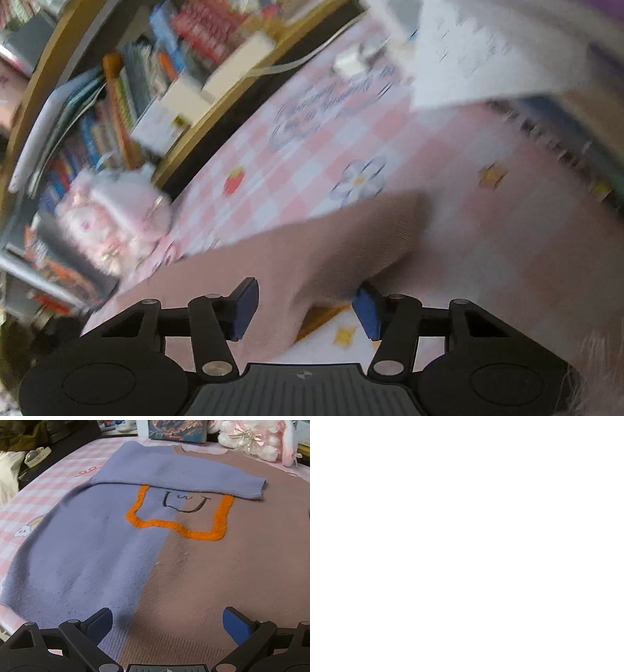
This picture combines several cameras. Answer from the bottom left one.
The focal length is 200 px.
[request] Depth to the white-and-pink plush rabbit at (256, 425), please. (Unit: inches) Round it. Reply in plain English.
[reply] The white-and-pink plush rabbit at (256, 425) appears at a camera distance of 14 in.
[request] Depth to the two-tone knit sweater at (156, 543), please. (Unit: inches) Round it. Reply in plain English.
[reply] The two-tone knit sweater at (156, 543) appears at a camera distance of 9 in.
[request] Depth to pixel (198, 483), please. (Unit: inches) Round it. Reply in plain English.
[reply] Pixel (198, 483) appears at a camera distance of 12 in.
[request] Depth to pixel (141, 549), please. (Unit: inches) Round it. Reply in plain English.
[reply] Pixel (141, 549) appears at a camera distance of 9 in.
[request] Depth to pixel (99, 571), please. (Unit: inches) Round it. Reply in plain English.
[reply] Pixel (99, 571) appears at a camera distance of 8 in.
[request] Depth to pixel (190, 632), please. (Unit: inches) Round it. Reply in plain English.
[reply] Pixel (190, 632) appears at a camera distance of 6 in.
